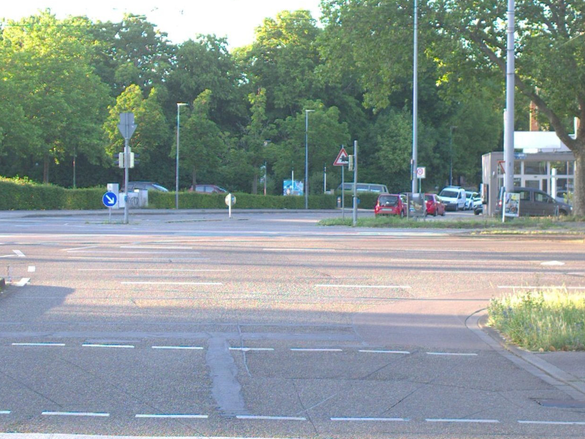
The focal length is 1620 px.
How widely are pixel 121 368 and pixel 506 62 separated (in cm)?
6094

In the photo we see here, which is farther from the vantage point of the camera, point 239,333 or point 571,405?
point 239,333

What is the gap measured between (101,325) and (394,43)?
49.1 m

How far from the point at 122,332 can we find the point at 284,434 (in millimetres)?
6684

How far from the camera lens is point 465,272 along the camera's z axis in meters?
28.7

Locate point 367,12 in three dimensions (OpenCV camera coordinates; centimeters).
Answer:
(306, -844, 6626)

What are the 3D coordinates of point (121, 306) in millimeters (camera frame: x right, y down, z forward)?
(-2210, 1110, 20774)

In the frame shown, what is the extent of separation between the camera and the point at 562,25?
241 ft

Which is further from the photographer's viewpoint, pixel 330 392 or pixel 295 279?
pixel 295 279

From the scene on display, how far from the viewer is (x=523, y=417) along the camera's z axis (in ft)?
39.5

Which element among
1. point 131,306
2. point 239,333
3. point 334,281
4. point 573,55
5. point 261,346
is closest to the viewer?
point 261,346

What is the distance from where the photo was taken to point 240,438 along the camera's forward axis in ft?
34.7

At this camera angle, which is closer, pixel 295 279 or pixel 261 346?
pixel 261 346

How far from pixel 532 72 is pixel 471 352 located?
5928 cm

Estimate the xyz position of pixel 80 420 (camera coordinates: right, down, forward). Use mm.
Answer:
(-1487, 1400, 11320)

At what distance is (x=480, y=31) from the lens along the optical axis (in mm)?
70016

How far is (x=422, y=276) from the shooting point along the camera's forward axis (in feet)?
90.6

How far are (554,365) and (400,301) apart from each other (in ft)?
24.4

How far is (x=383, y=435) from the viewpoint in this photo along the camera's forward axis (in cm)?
1078

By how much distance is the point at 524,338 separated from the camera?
17445mm

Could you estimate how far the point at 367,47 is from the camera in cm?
7081

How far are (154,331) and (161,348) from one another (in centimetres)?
141

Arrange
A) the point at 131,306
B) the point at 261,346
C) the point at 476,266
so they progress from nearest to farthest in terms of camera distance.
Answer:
the point at 261,346
the point at 131,306
the point at 476,266
